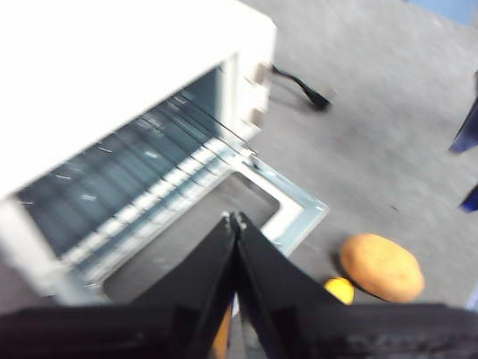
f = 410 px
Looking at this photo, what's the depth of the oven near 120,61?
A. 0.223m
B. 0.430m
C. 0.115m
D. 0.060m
B
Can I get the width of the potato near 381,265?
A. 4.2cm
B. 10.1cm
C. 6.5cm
C
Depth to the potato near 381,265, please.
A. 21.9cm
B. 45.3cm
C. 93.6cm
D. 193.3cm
B
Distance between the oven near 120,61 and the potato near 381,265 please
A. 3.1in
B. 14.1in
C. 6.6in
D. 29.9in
B
